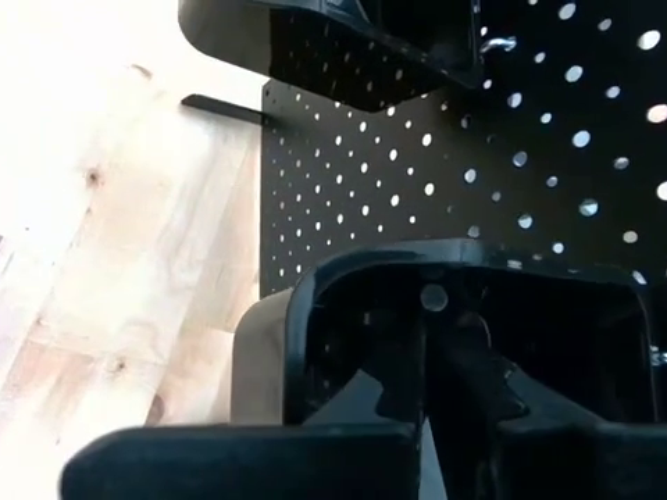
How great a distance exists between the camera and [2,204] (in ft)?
1.00

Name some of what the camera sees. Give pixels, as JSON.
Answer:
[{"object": "black plastic box bin", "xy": [470, 334]}]

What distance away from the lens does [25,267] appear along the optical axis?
30.6 centimetres

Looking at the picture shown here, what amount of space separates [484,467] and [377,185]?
0.23 metres

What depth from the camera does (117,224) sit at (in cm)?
33.7

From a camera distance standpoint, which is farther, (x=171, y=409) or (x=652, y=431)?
(x=171, y=409)

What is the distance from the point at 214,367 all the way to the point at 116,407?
2.78 inches

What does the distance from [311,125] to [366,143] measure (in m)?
0.07

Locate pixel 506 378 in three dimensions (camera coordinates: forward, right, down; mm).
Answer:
(68, 27, 20)

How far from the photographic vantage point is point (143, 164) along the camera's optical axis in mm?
352

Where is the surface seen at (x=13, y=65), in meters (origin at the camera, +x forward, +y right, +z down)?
(0.317, -0.211, -0.122)

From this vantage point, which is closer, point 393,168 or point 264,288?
point 393,168

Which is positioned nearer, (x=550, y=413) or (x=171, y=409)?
(x=550, y=413)

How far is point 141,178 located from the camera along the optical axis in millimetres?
350

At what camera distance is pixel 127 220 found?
13.42 inches

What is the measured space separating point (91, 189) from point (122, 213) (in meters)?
0.03

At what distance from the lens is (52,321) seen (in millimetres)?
309

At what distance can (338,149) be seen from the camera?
0.31 meters
